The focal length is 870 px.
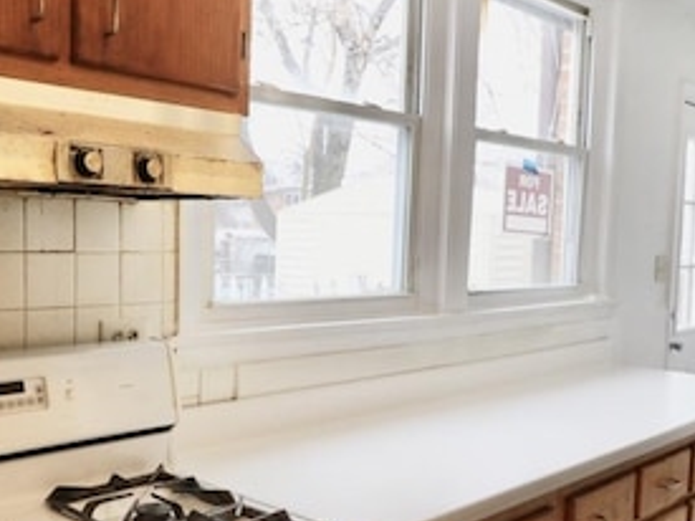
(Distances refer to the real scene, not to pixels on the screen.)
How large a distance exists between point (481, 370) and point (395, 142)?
0.78m

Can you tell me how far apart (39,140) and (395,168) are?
4.88 feet

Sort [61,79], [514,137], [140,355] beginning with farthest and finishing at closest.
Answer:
[514,137]
[140,355]
[61,79]

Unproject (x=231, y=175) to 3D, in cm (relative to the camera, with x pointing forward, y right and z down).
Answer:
(143, -18, -13)

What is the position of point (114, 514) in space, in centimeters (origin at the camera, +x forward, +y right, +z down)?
(149, -39, 44)

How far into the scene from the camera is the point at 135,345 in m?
1.71

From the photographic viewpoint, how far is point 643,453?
2.14 meters

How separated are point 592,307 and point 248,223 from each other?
163cm

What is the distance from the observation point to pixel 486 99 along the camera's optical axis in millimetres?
2902

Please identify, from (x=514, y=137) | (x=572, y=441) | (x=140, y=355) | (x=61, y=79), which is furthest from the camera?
(x=514, y=137)

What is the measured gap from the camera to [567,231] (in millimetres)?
3289

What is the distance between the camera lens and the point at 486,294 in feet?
9.34

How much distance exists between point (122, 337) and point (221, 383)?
0.29 metres

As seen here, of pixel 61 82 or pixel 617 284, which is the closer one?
pixel 61 82

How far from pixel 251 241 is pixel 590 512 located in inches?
41.0

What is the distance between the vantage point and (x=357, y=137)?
8.04 feet

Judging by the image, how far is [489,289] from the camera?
288 centimetres

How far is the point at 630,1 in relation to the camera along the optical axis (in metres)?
3.41

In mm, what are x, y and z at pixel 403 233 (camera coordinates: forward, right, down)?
(2577, 169, -75)

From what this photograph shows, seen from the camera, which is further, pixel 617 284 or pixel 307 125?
pixel 617 284

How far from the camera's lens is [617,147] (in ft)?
11.1

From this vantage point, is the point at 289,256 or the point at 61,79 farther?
the point at 289,256

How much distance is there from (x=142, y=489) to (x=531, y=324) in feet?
5.66
